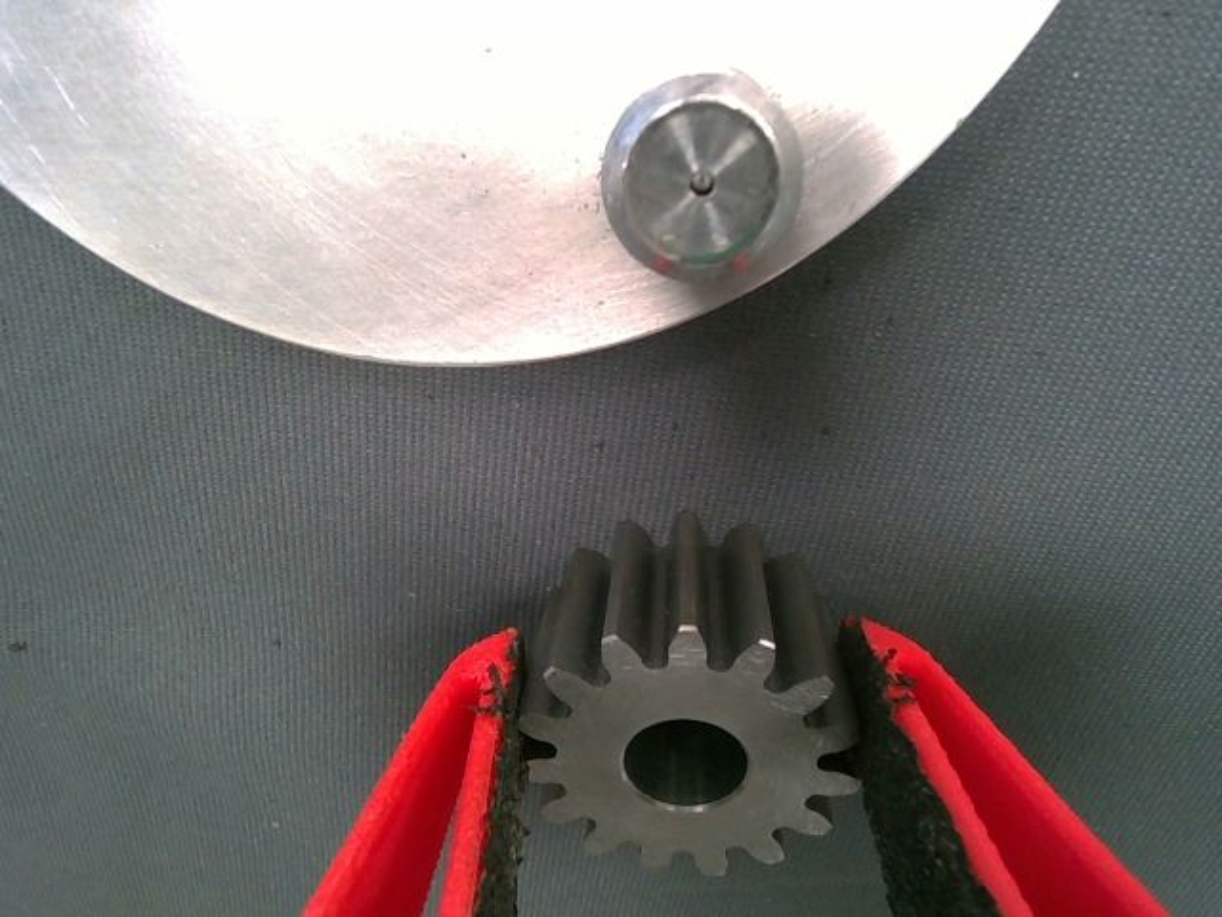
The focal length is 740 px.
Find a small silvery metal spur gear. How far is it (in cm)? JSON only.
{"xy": [690, 702], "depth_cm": 8.2}
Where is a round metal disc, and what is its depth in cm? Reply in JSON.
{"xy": [358, 180], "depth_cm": 7.6}
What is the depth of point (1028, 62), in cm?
7.2
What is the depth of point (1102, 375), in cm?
8.5
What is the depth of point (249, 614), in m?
0.113
